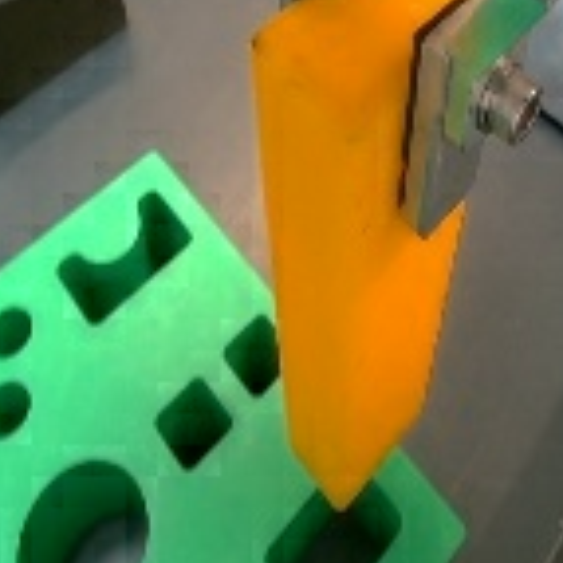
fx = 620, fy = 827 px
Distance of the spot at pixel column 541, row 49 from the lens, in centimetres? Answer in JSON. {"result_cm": 43.1}
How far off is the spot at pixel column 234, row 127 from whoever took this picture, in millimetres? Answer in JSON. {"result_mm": 436}
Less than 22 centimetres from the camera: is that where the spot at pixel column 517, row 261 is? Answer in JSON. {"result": false}
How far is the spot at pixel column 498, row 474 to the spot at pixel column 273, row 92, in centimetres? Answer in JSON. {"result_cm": 24.6}
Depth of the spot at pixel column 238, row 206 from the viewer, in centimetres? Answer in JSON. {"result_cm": 40.5}
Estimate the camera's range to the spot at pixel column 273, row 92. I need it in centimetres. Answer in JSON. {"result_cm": 13.1}
